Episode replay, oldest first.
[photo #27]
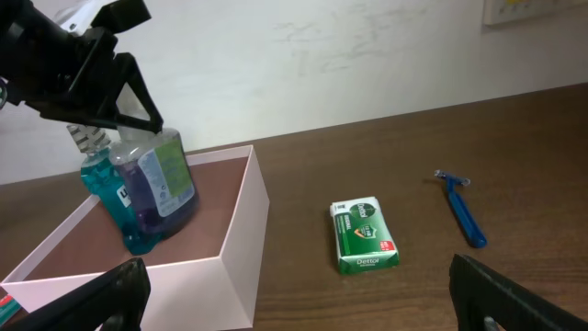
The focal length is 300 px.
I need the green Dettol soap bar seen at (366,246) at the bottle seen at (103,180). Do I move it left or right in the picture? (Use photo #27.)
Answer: left
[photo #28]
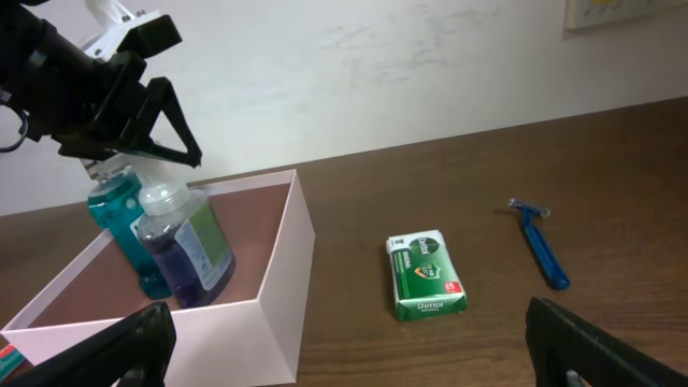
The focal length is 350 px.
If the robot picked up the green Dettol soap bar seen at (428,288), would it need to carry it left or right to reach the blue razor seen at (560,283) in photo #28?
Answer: right
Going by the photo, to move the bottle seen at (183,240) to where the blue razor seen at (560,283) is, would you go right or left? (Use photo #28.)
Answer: right
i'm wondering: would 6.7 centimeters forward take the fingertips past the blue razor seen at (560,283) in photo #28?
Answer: no
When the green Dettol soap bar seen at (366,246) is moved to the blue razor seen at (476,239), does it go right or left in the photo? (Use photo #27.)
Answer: right
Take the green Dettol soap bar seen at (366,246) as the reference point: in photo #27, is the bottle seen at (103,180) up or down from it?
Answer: up
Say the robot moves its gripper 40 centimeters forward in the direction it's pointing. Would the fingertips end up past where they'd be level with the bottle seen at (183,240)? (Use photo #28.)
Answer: yes
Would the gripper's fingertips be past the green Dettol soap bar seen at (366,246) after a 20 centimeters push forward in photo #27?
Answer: yes
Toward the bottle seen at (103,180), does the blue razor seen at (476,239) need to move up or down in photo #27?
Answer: up
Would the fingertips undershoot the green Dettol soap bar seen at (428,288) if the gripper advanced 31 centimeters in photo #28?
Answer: no
